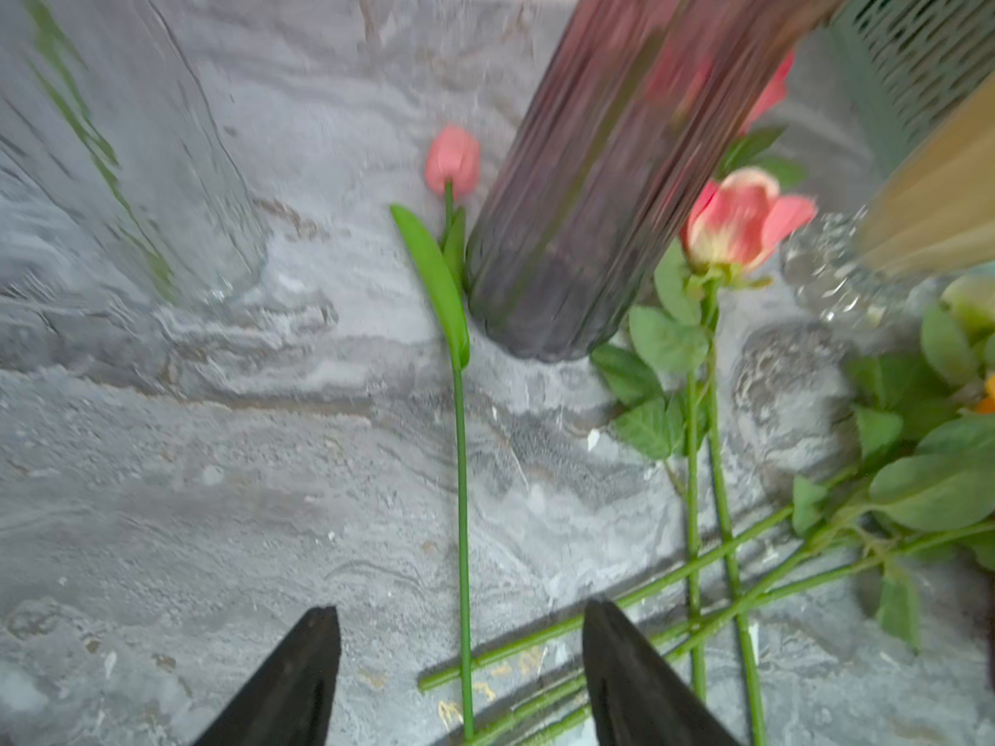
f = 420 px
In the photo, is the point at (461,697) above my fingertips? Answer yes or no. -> no
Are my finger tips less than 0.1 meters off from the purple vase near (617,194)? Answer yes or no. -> no
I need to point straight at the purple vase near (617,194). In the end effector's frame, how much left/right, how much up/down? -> 0.059 meters to the right, 0.076 meters up
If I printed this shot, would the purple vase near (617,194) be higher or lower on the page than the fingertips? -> higher
